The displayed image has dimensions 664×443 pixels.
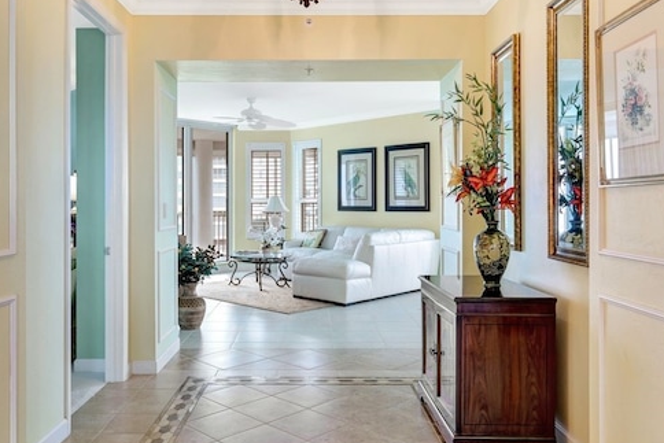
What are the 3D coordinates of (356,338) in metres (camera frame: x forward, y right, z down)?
(4.92, 0.22, 1.11)

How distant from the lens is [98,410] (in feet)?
10.3

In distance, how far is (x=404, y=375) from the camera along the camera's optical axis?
385cm

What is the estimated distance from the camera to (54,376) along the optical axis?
8.72 feet

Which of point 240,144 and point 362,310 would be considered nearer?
point 362,310

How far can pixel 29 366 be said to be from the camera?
2.41 meters

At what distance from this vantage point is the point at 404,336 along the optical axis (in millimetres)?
4994

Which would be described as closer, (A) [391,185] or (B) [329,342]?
(B) [329,342]

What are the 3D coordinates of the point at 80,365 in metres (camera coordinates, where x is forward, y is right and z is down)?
(3.89, -1.94, 1.11)

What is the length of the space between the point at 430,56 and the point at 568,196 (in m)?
1.67

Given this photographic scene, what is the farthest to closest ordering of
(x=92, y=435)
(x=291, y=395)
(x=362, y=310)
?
(x=362, y=310) → (x=291, y=395) → (x=92, y=435)

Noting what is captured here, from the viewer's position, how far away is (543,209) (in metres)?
2.79

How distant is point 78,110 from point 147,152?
66cm

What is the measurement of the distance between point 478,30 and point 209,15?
77.7 inches

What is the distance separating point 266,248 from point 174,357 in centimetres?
355

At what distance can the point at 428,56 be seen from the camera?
3758 millimetres

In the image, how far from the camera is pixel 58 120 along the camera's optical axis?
8.79 feet

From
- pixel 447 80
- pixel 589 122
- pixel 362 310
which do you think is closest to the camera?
pixel 589 122

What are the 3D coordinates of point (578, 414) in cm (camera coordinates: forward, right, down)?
(256, 119, 94)

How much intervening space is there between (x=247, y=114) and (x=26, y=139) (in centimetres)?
464

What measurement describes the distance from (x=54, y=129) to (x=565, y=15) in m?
2.68

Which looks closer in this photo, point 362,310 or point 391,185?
point 362,310

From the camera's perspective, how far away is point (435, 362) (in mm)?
2983
